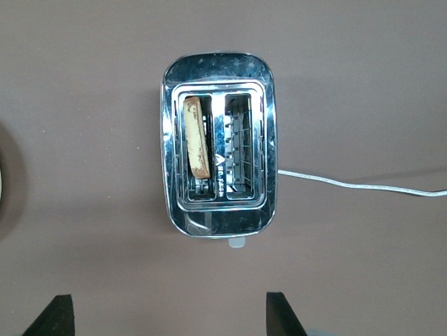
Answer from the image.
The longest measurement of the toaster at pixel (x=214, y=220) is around 25 cm.
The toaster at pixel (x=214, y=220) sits 45 cm from the camera.
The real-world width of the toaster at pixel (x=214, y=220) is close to 15 cm.
